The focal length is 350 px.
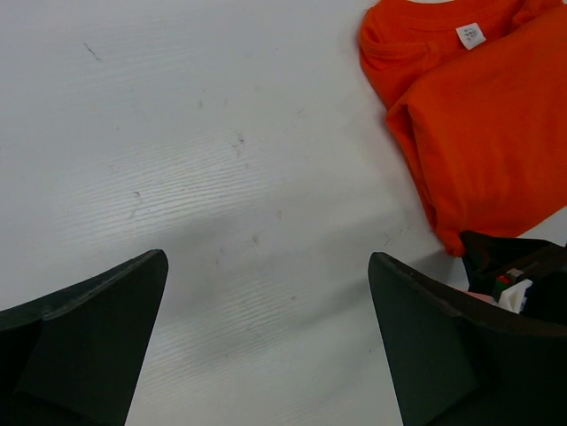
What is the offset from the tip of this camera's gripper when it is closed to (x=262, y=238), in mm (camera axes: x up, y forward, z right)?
(0, 152, -9)

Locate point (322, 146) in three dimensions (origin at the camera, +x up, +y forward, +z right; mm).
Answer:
(65, 316, 39)

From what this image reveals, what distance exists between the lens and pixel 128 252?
27.6cm

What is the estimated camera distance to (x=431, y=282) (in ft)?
0.34

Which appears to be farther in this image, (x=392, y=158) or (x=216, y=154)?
(x=392, y=158)

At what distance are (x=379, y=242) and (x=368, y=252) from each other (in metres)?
0.01

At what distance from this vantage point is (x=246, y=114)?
11.77 inches

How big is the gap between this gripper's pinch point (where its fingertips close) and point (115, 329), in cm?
6.5

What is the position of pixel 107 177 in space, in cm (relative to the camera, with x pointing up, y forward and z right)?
(3.3, 27.2, -13.6)

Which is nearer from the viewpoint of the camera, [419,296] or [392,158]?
[419,296]

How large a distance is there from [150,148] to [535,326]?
10.77 inches

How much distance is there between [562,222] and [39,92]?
1.721 ft

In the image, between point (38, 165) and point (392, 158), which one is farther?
point (392, 158)

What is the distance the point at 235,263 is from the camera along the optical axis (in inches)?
11.66

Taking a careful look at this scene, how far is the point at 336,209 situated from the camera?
1.046 ft

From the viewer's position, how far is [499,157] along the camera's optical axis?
0.34 m

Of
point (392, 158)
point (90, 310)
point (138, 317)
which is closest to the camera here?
point (90, 310)

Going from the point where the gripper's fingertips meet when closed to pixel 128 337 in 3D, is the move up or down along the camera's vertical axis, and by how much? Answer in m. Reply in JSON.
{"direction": "down", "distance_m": 0.023}

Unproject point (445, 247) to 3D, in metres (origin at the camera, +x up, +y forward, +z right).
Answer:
(-0.028, 0.343, 0.165)

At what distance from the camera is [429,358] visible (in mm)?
90

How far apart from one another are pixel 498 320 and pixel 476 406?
0.061 ft

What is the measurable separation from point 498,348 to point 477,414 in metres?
0.02

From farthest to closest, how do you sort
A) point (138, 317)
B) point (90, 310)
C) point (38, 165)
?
point (38, 165), point (138, 317), point (90, 310)

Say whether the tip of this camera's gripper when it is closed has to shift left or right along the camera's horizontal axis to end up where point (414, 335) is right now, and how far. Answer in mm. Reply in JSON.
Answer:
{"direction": "right", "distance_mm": 45}

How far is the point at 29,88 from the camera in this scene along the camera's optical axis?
0.26 m

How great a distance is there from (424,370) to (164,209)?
0.24 meters

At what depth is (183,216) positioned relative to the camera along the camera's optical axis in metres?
0.29
